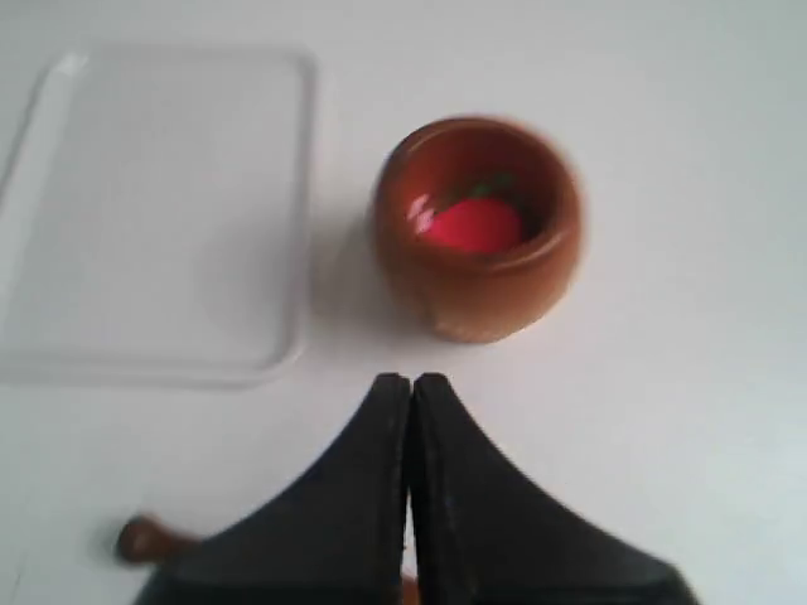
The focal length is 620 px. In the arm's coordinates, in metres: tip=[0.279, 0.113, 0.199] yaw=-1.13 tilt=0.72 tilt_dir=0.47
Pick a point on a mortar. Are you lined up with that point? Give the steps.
Mortar: pixel (486, 284)
Spot straight below the gripper: (405, 490)
Gap right in the image ≈ 0.033 m
Gap up in the image ≈ 0.079 m
Image right, in the arm's axes = (cos(yaw), sin(yaw)) = (cos(-1.13), sin(-1.13)) = (0.427, -0.904)
Image up, in the arm's axes = (-sin(yaw), cos(yaw)) = (0.904, 0.427)
Move = gap right * image right + gap up * image up = 0.033 * (0.427, -0.904) + 0.079 * (0.904, 0.427) = (0.086, 0.004) m
New position = tip + move = (0.279, 0.113) + (0.086, 0.004) = (0.365, 0.117) m
Length of the move = sqrt(0.086^2 + 0.004^2) = 0.086 m
Lined up (within 0.02 m)? 0.086 >= 0.02, so no
